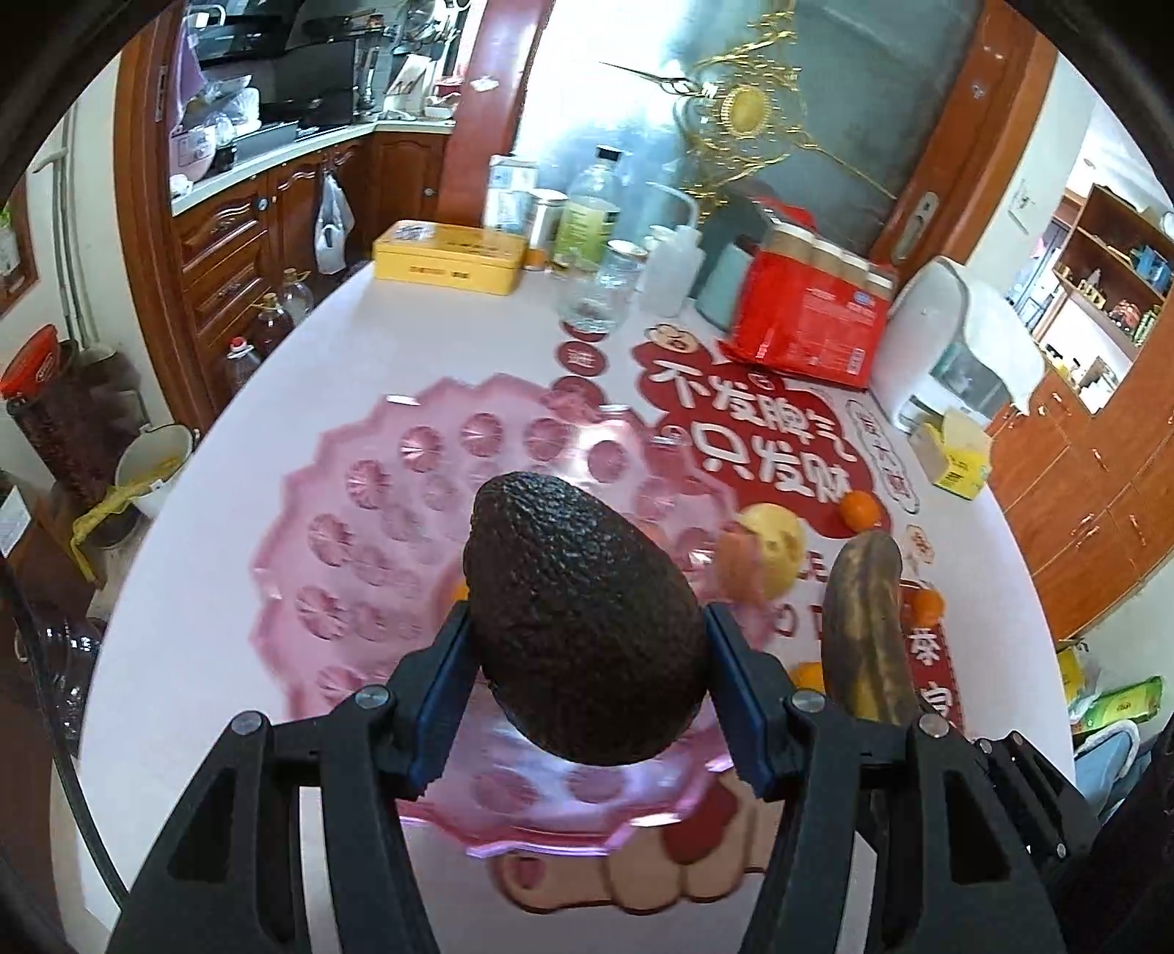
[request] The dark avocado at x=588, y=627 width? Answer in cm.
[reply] I'd say 5.2 cm.
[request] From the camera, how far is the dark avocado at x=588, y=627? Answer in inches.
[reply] 3.4 in.
